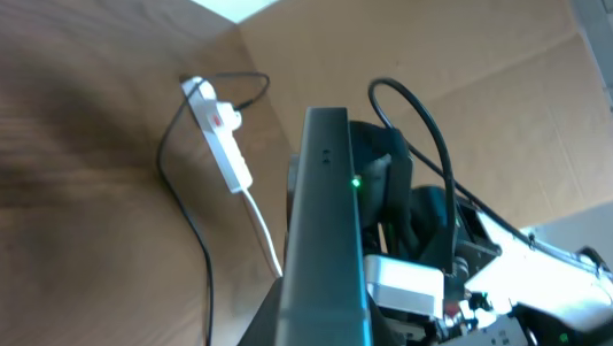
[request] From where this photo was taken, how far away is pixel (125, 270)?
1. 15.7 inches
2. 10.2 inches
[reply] 1. 15.7 inches
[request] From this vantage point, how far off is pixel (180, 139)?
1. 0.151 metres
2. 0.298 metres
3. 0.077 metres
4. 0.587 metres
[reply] 4. 0.587 metres
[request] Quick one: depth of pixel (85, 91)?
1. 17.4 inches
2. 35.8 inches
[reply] 1. 17.4 inches
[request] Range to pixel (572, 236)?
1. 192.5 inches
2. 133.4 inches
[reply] 2. 133.4 inches
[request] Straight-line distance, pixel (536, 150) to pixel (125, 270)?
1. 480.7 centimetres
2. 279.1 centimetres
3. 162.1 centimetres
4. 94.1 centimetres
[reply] 4. 94.1 centimetres
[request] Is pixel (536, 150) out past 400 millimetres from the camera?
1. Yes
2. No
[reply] 1. Yes
